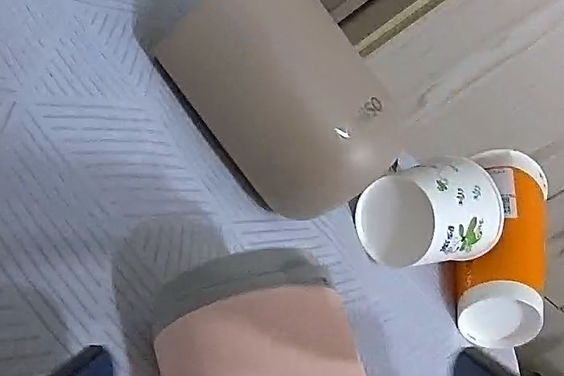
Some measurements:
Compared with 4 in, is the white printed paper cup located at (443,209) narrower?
Yes
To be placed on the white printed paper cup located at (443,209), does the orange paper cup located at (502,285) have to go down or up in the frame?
Up
